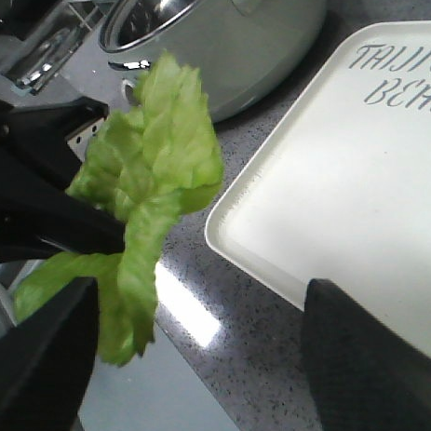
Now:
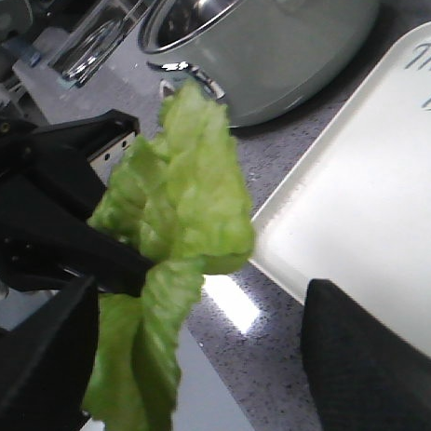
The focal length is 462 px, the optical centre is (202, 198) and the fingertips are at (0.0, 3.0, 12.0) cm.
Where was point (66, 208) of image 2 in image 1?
[45, 179]
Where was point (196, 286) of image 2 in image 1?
[175, 212]
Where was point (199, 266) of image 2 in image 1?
[177, 196]
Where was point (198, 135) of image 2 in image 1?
[174, 96]
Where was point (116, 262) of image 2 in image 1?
[94, 225]
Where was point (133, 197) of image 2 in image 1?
[109, 166]
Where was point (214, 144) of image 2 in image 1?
[188, 102]
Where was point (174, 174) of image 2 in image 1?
[150, 136]
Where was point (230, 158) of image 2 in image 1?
[202, 112]
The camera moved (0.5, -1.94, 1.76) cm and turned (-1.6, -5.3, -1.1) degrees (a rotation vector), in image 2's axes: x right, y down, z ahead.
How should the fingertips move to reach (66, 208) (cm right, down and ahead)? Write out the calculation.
In image 1: (45, 179)
Lens distortion: small
With the camera's turn undone = (45, 179) rotated by (1.6, 5.3, 1.1) degrees = (92, 164)
Shift in y = 164 - 208 = -44 px
Pixels from centre = 164 - 198 = -34 px
Depth = (focal length × move down - pixels from centre × move ahead) / shift = (462 × (-1.94) - (-34) × 1.76) / (-44) = (-896.28 - (-59.84)) / (-44) = -836.44 / (-44) = 19.0 cm
Right of the camera = (x - centre x) × depth / focal length = (66 - 202) × 19.0 / 462 = -5.6 cm
Down from the camera = (y - centre y) × depth / focal length = (208 - 198) × 19.0 / 462 = 0.4 cm
Offset = (right, down, depth) - fingertips = (-5.6, 0.4, 19.0) - (0.0, 3.0, 12.0) = (-5.6, -2.6, 7.0) cm
Between the fingers? no
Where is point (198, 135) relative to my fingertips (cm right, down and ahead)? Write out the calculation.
In image 1: (174, 96)
Lens distortion: small
With the camera's turn undone = (174, 96) rotated by (1.6, 5.3, 1.1) degrees = (219, 82)
Shift in y = 82 - 135 = -53 px
Pixels from centre = 82 - 198 = -116 px
Depth = (focal length × move down - pixels from centre × move ahead) / shift = (462 × (-1.94) - (-116) × 1.76) / (-53) = (-896.28 - (-204.16)) / (-53) = -692.12 / (-53) = 13.1 cm
Right of the camera = (x - centre x) × depth / focal length = (198 - 202) × 13.1 / 462 = -0.1 cm
Down from the camera = (y - centre y) × depth / focal length = (135 - 198) × 13.1 / 462 = -1.8 cm
Offset = (right, down, depth) - fingertips = (-0.1, -1.8, 13.1) - (0.0, 3.0, 12.0) = (-0.1, -4.8, 1.1) cm
Between the fingers? no
